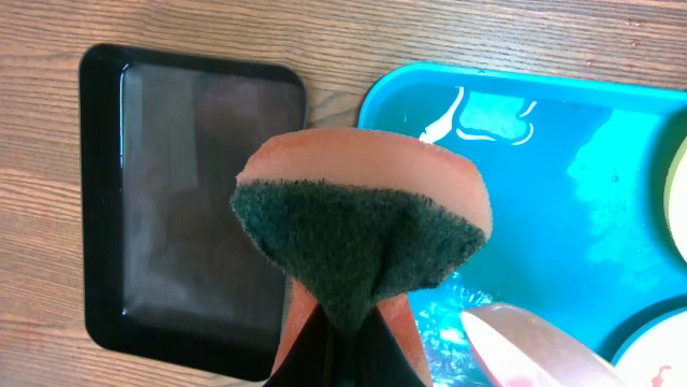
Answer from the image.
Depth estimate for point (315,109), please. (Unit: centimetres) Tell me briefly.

Measured from the camera, point (315,109) is 29.7 cm away.

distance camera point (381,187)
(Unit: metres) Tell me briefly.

The depth of point (381,187) is 0.063 m.

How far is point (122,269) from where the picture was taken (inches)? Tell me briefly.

The depth of point (122,269) is 13.5 in.

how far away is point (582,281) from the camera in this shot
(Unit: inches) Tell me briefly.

Along the camera's viewing axis, point (582,281) is 11.6 in out.

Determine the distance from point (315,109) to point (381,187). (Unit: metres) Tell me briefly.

Point (315,109) and point (381,187) are 0.246 m apart.

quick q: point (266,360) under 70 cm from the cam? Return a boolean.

True

